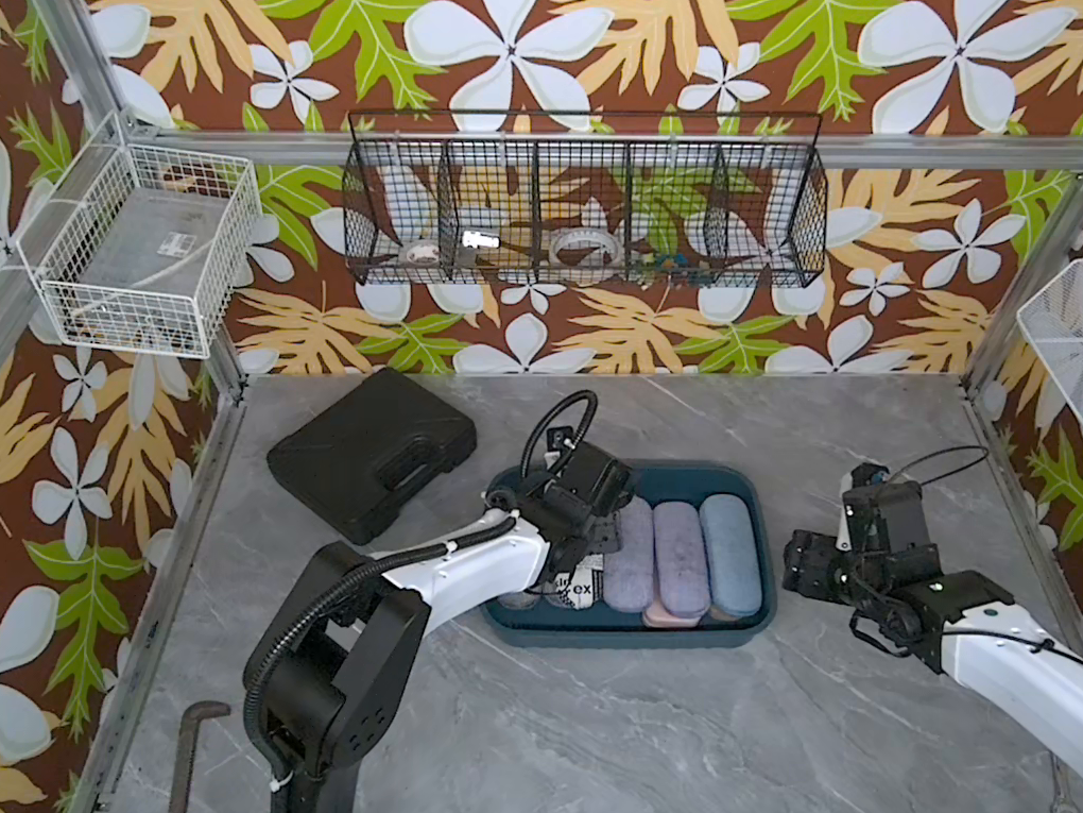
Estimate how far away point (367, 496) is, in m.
1.026
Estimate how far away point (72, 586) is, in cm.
87.4
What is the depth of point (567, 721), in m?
0.893
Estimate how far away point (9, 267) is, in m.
0.754
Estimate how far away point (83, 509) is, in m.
0.888
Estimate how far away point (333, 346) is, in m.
1.231
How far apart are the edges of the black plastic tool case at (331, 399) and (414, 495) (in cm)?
19.0
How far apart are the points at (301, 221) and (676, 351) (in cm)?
58.3
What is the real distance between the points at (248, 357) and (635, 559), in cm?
71.3
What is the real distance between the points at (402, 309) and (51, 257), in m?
0.479
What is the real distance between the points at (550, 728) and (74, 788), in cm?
54.4
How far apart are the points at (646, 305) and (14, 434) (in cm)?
80.2
